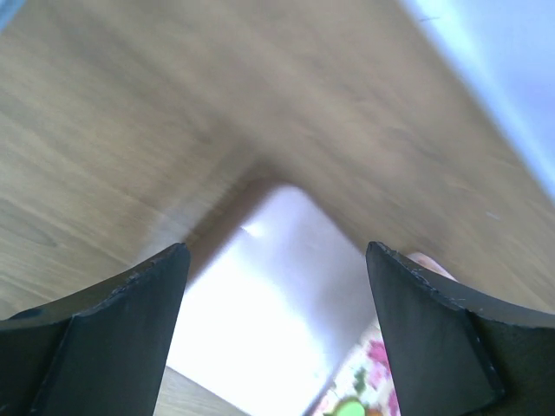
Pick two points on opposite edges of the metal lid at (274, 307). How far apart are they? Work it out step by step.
Real span ≈ 17.9 cm
Edge pixels: (214, 393), (334, 225)
Span in the image = √((334 - 214)² + (393 - 225)²) = 206 px
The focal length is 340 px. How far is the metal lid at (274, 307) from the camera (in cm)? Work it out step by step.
Depth = focal length × real span / span in the image = 340 × 17.9 / 206 = 29.5 cm
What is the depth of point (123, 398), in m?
0.090
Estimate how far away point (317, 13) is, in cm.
34.0
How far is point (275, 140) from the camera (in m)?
0.345
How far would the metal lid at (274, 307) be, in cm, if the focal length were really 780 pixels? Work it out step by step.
Depth = focal length × real span / span in the image = 780 × 17.9 / 206 = 67.8 cm
